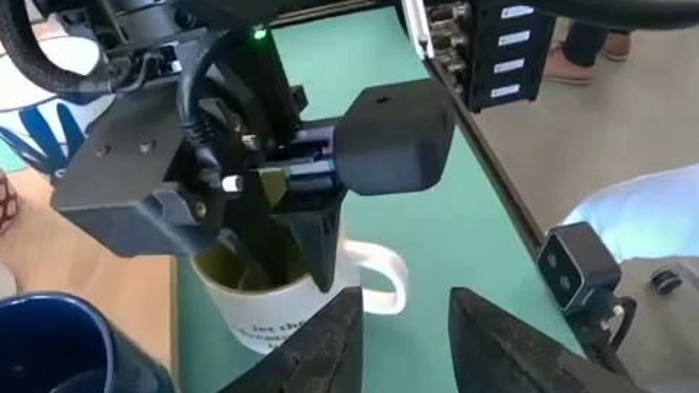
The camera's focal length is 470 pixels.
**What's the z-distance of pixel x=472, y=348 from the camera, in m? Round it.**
Around 0.08 m.

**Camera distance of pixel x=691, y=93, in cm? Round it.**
Around 164 cm.

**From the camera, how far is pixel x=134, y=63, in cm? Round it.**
Around 18 cm.

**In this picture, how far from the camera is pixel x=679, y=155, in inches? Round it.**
Around 57 in.

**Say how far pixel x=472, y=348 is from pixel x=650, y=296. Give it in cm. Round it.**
Around 135 cm.

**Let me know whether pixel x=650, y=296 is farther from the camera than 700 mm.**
Yes.

